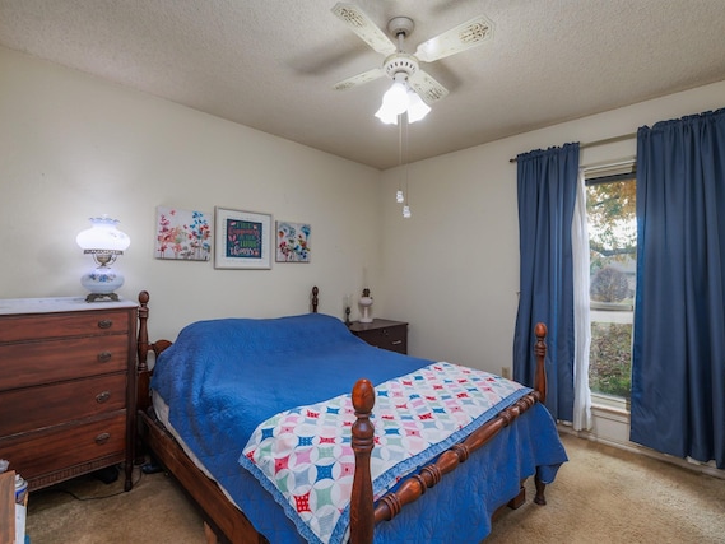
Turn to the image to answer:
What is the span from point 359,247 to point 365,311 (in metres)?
0.73

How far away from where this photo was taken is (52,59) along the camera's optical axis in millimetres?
2239

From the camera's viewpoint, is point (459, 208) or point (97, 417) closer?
point (97, 417)

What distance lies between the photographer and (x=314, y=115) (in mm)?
2869

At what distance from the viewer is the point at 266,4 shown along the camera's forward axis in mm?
1711

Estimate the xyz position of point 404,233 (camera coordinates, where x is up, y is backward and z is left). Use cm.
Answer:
(44, -407, -49)

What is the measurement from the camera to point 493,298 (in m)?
3.32

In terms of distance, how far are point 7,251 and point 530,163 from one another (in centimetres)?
375

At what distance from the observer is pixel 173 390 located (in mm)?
2100

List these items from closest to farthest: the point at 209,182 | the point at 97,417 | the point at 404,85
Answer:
the point at 404,85, the point at 97,417, the point at 209,182

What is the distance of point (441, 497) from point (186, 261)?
2.44 meters

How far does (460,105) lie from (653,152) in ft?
4.59

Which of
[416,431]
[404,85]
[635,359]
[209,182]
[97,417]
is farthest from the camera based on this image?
[209,182]

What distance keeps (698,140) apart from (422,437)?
2639 millimetres

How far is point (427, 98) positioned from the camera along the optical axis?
6.94 feet

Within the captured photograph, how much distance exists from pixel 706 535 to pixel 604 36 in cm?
264

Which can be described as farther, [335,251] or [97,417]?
[335,251]

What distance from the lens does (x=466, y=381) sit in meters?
2.01

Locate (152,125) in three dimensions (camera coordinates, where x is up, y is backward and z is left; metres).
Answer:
(1.08, -2.65, 1.54)

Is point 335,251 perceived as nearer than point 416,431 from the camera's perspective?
No

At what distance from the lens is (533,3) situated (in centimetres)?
164

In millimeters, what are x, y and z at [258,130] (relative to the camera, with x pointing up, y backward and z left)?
(1273, -3215, 933)

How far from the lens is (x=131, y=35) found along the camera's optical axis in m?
1.97
